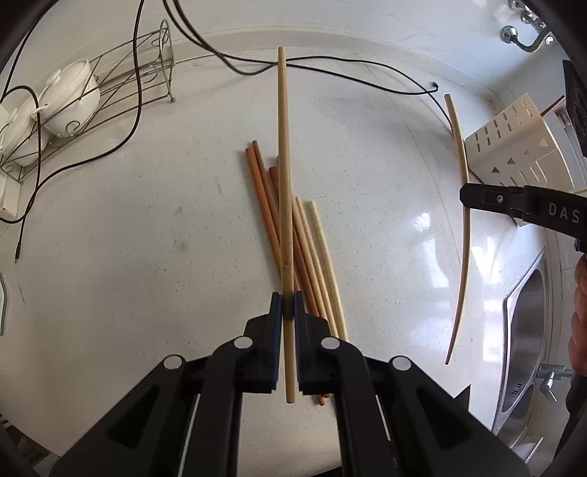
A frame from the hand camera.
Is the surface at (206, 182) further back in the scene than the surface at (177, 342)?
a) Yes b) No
a)

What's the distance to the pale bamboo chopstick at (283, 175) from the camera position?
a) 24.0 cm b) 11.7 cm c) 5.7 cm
b)

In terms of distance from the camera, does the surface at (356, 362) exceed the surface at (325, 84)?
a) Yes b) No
b)

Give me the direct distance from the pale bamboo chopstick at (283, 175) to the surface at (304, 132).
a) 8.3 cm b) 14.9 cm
b)

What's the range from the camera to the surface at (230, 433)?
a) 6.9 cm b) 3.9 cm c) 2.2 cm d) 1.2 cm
b)

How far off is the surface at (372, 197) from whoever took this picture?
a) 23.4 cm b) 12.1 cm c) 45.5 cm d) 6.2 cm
a)

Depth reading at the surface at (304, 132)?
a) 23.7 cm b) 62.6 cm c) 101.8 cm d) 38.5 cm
a)

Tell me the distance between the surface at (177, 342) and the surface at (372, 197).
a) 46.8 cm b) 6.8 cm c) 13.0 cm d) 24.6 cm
d)

